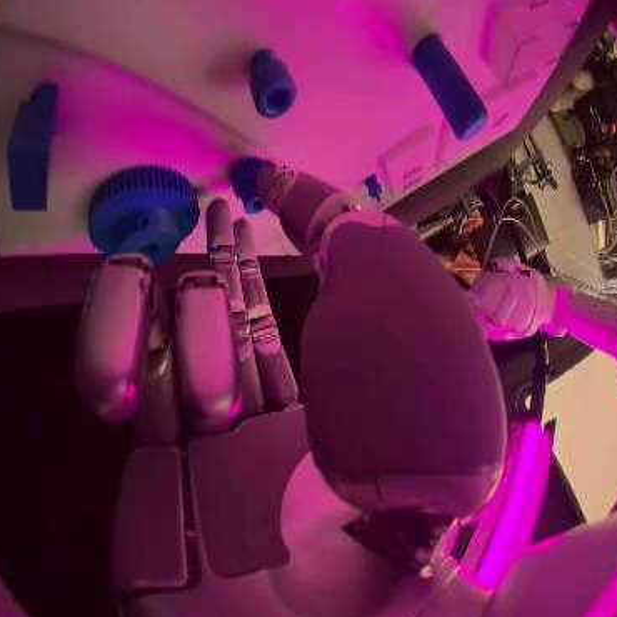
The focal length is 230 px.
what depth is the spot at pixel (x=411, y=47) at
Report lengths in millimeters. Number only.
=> 61
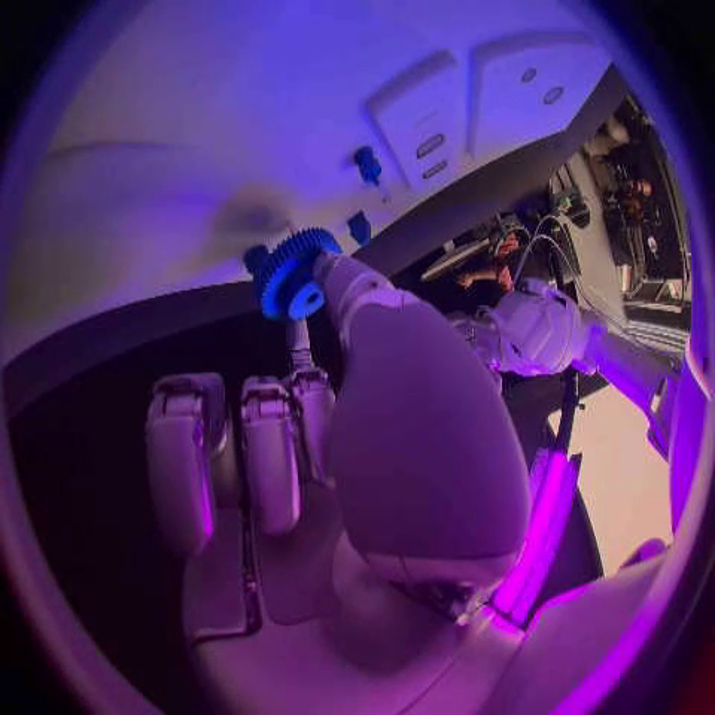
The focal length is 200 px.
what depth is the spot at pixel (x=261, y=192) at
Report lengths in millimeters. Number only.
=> 97
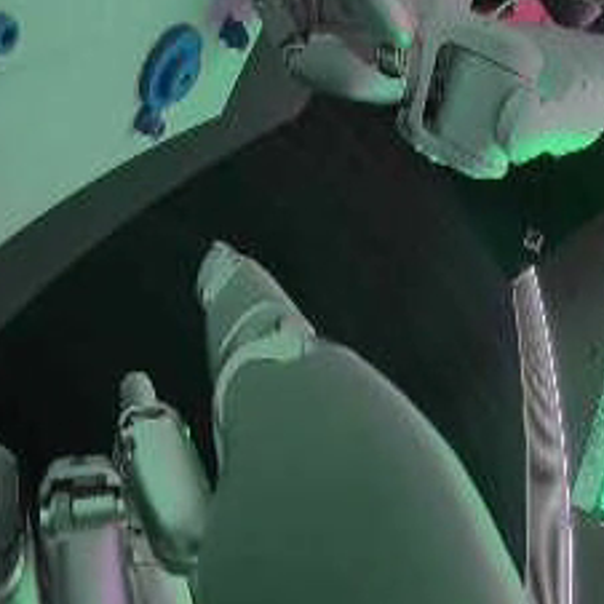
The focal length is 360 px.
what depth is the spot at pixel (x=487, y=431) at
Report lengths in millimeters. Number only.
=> 1449
